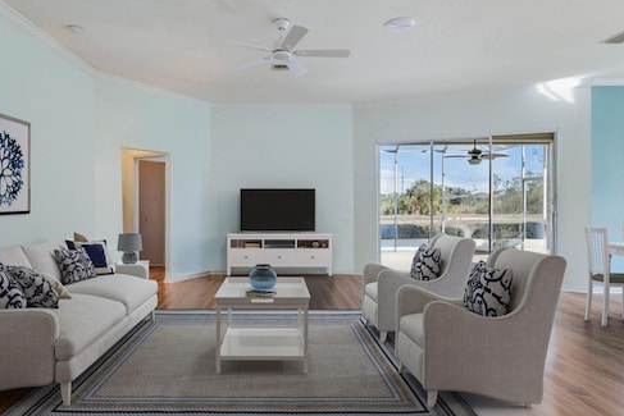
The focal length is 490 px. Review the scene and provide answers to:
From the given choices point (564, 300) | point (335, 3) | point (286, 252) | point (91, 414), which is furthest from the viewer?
point (286, 252)

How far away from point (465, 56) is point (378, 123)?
8.20 ft

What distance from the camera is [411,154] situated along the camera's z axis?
7936 millimetres

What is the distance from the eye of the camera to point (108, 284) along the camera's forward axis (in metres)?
4.10

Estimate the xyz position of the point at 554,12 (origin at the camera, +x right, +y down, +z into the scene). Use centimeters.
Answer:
(200, -163, 419)

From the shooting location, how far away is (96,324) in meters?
3.15

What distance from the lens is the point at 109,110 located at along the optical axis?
6.07 metres

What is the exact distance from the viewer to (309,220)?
7.86m

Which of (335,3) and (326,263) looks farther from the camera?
(326,263)

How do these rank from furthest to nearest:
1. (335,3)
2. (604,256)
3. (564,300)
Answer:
(564,300) → (604,256) → (335,3)

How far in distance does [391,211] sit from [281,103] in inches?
99.0

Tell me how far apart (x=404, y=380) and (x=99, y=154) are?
4.56 metres

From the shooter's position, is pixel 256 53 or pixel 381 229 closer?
pixel 256 53

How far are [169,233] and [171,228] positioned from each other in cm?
8

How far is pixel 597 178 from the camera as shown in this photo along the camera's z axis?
22.2 ft

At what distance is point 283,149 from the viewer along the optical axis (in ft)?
26.2

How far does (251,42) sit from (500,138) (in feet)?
14.1

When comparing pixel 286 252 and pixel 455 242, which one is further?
pixel 286 252

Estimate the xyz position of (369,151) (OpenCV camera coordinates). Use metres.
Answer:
(0.91, -0.91, 7.89)

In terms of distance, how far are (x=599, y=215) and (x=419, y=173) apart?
2.49 meters

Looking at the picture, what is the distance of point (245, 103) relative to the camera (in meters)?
7.82

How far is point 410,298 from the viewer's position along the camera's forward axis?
342cm

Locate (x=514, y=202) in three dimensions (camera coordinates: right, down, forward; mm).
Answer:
(3075, -79, 7666)
